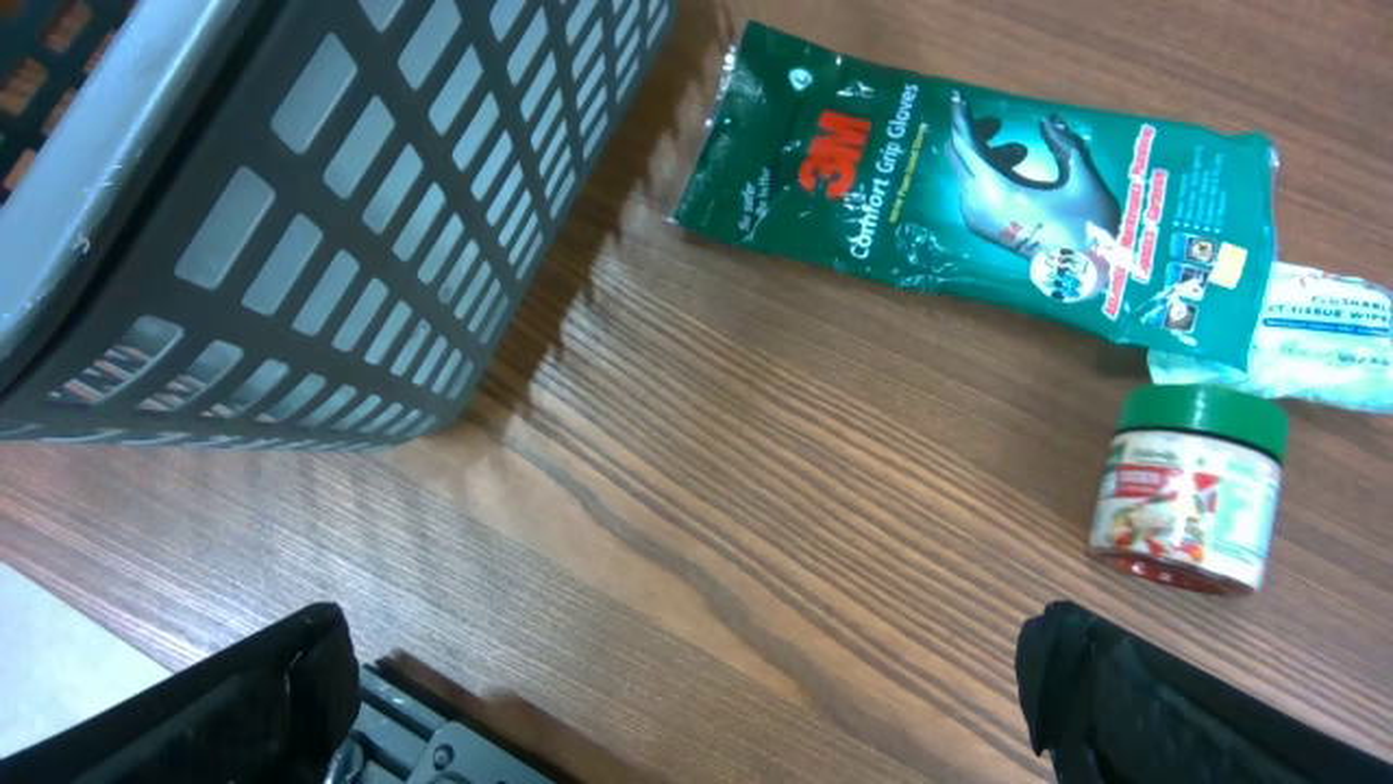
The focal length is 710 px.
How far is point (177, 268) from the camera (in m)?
0.149
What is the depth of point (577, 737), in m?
0.350
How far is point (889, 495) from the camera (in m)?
0.369
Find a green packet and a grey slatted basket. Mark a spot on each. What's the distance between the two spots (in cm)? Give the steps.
Green packet: at (1071, 214), depth ≈ 36.7 cm
Grey slatted basket: at (284, 323), depth ≈ 18.8 cm
Difference across the image ≈ 31.6 cm
Depth difference = 36.7 - 18.8 = 17.9 cm
Straight-line distance = √(difference across the image² + depth difference²) = √(31.6² + 17.9²) = 36.3 cm
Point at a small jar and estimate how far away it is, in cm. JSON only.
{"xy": [1191, 475], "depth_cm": 30.4}
